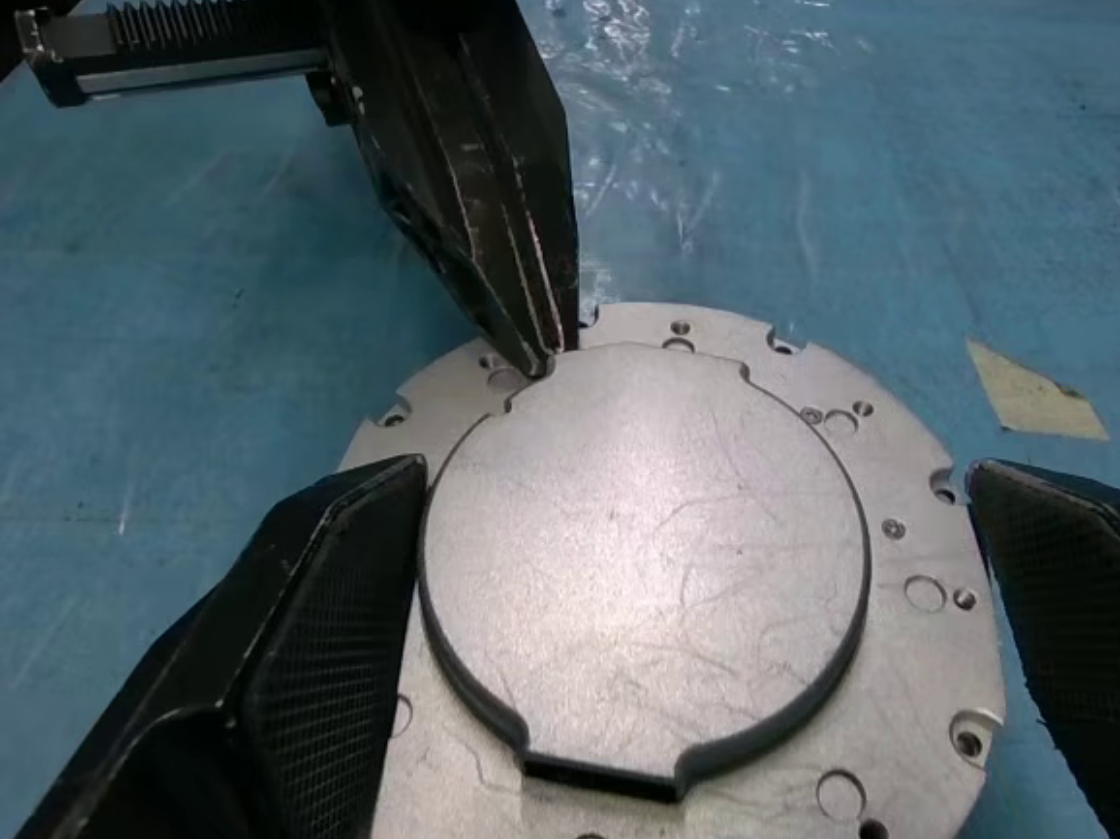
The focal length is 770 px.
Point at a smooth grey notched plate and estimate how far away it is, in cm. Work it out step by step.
Position in the image: (652, 549)
Edges: (467, 704), (819, 440)
Span in pixels = sqrt((819 - 467)^2 + (704 - 440)^2) = 440 px
Physical span: about 5.4 cm
Depth = focal length * physical span / span in pixels = 770 * 5.4 / 440 = 9.4 cm
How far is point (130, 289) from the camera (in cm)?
16.5
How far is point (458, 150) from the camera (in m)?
0.115
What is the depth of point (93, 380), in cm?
15.0
